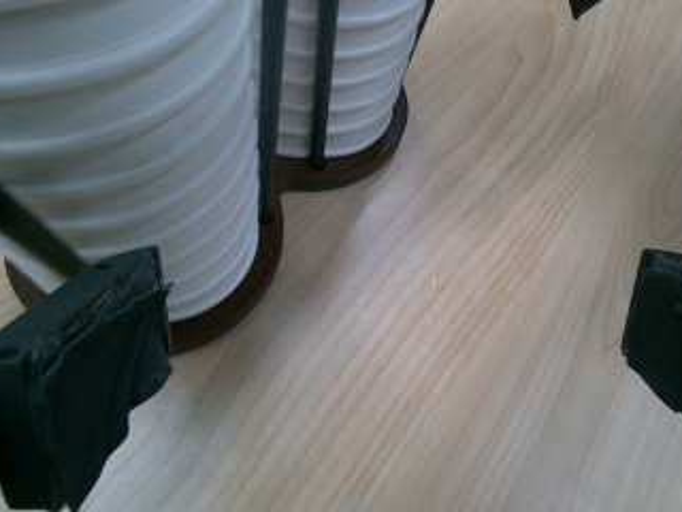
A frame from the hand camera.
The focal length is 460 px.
estimated depth of the spot at pixel (90, 92) = 2.9 inches
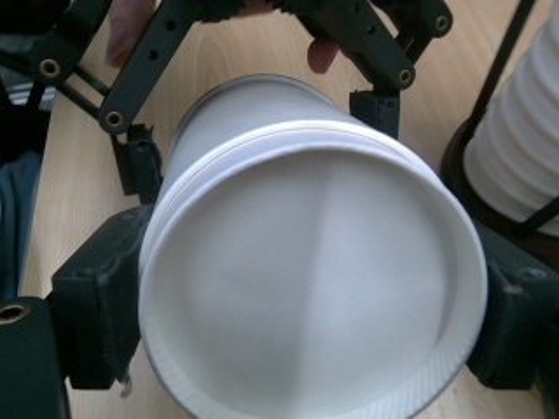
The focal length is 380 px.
estimated depth of the spot at pixel (390, 383) = 3.2 inches
